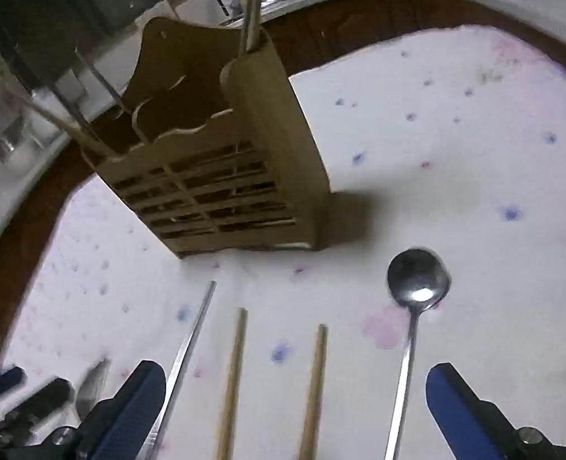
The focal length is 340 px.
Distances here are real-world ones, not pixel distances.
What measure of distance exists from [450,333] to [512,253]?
65mm

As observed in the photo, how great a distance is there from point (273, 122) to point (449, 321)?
0.150 meters

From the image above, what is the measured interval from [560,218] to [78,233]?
23.15 inches

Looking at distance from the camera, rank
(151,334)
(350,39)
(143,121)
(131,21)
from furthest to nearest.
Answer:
(131,21) → (350,39) → (151,334) → (143,121)

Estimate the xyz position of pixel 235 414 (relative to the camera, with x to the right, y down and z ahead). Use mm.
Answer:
(-28, 107, 179)

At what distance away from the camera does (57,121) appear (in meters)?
0.214

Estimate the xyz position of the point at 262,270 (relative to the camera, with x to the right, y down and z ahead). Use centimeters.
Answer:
(-1.5, 3.0, 25.0)

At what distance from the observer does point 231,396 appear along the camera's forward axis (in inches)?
7.42

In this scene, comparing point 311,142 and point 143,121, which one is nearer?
point 143,121

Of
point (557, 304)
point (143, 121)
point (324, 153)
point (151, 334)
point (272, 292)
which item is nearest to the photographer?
point (557, 304)

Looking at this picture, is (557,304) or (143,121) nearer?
(557,304)

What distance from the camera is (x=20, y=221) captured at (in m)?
0.966

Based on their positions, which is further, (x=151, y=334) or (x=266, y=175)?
(x=151, y=334)

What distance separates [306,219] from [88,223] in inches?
15.98

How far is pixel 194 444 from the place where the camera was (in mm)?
174

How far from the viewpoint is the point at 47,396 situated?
15.2 cm

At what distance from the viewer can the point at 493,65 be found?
1.021ft

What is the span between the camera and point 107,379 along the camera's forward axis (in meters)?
0.240

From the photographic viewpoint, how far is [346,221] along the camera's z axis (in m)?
0.249

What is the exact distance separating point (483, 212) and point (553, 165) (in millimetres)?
79

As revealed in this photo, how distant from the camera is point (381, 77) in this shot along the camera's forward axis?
38.6cm

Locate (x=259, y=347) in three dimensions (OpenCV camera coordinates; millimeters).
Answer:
(-15, 73, 206)

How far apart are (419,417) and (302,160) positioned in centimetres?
17.2
